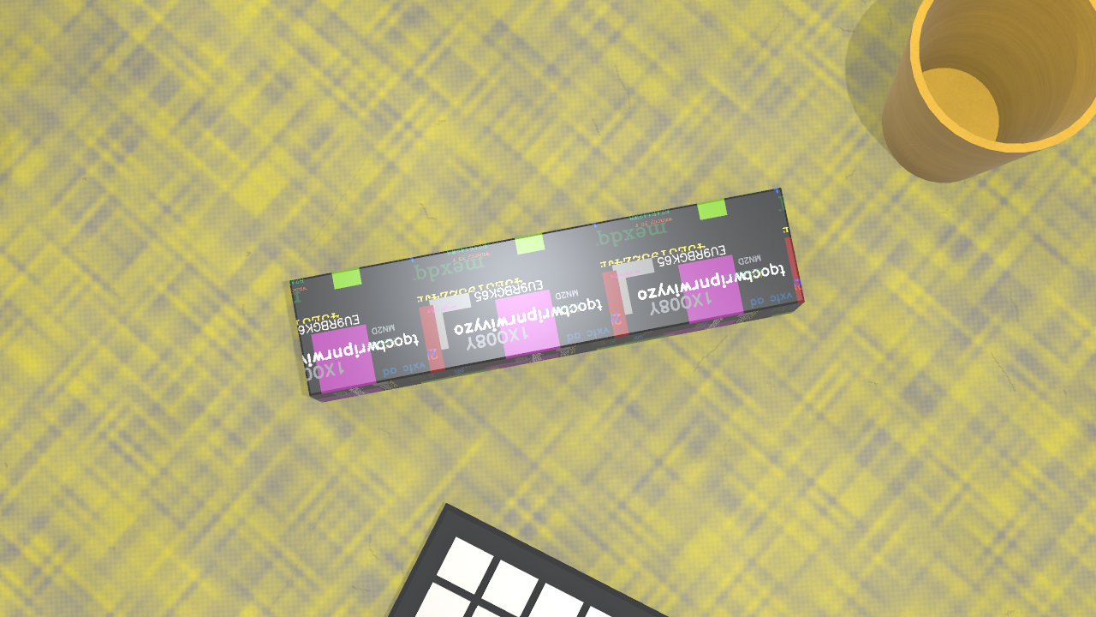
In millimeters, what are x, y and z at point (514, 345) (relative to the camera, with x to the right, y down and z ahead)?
(-13, 14, 686)

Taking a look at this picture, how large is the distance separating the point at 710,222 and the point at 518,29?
4.63 inches

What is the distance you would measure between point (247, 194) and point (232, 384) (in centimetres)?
7.5

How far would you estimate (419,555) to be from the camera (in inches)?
27.70

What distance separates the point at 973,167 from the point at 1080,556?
16.2cm

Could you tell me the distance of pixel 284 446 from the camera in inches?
28.37

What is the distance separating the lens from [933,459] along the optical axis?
719mm

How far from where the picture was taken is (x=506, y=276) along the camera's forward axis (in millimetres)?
689

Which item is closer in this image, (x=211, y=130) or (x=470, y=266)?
(x=470, y=266)

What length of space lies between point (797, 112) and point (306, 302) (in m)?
0.209

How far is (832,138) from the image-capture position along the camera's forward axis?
734mm

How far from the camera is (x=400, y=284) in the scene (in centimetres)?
68.8

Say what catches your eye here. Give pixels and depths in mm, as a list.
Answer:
- cup (990, 84): 727 mm

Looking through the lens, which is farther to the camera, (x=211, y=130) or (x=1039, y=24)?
(x=211, y=130)

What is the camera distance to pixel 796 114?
73.5 centimetres

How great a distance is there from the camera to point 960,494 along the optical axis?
2.355 feet

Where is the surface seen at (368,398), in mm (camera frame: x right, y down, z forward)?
(-70, 35, 723)
